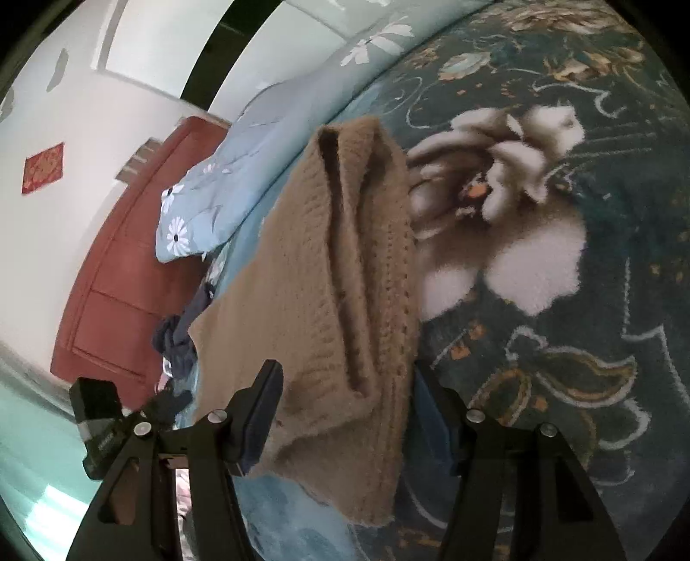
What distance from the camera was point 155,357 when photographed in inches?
34.14

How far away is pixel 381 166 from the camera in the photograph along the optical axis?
0.567ft

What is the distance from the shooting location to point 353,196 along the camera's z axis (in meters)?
0.152

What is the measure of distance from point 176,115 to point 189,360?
5.918ft

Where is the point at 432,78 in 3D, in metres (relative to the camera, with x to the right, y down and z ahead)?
(0.099, -0.243, 0.208)

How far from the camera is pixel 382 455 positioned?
99 millimetres

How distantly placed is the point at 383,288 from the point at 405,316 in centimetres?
1.9

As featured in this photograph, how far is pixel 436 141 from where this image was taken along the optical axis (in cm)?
16.7

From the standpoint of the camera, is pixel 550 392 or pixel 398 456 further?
pixel 398 456

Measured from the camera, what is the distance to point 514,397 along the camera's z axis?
0.252ft

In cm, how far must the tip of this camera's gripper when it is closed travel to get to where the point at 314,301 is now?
4.0

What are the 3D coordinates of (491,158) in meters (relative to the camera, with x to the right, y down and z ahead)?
(0.086, -0.080, 0.121)

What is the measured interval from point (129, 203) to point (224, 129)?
0.840 metres

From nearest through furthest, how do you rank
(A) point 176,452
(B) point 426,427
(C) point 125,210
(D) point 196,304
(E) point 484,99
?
1. (A) point 176,452
2. (B) point 426,427
3. (E) point 484,99
4. (D) point 196,304
5. (C) point 125,210

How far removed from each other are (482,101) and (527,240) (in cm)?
13.3

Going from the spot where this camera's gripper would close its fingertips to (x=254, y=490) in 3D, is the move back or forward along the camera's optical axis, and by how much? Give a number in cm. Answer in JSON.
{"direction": "forward", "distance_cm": 6.5}

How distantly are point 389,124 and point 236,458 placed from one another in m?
0.305

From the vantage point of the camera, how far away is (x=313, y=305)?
142mm

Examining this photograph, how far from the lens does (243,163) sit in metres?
0.841

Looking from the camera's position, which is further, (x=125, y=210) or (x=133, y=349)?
(x=125, y=210)

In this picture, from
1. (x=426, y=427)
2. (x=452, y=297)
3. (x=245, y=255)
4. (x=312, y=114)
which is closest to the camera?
(x=426, y=427)

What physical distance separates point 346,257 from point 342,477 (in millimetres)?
115

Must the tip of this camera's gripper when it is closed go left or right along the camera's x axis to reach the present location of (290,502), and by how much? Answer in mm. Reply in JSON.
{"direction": "left", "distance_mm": 40}

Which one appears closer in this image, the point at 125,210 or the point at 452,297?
the point at 452,297

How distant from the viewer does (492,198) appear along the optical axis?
114 mm

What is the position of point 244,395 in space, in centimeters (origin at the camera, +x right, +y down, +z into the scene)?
(-3.6, 3.6, 8.8)

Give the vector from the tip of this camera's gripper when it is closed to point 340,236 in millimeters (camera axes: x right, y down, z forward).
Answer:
(-2, -71, 21)
